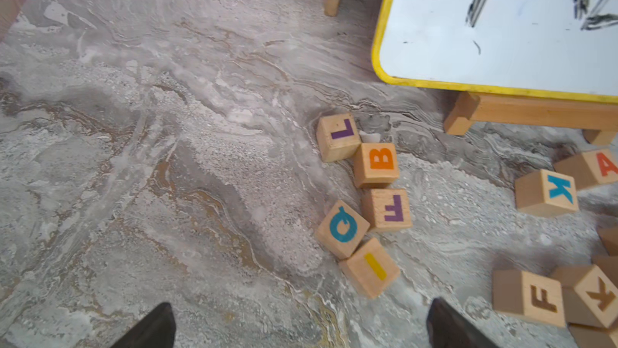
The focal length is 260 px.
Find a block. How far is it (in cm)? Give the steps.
Pixel: (526, 295)
Endpoints: (525, 319), (534, 274)
Apparent size = sqrt((534 - 525)^2 + (319 - 274)^2) = 46 px
True size ≈ 3.1 cm
Depth = focal length * true size / apparent size = 260 * 3.1 / 46 = 17.5 cm
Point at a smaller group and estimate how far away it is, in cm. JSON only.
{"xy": [368, 264], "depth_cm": 18.5}
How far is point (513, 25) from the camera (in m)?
0.187
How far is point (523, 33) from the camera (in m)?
0.190
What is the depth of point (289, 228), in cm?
22.0
